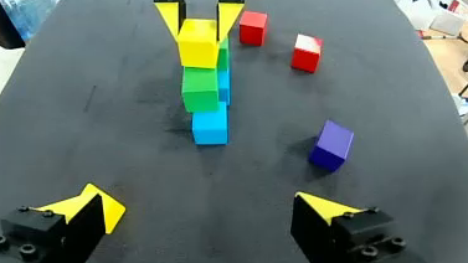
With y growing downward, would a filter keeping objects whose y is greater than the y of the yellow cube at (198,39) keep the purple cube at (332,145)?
Yes.
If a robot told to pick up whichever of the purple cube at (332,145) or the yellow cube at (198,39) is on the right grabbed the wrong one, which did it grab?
The yellow cube.
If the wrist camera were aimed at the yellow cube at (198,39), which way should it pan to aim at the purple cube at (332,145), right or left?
Right.
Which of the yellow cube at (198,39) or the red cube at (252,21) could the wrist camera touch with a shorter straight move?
The yellow cube.
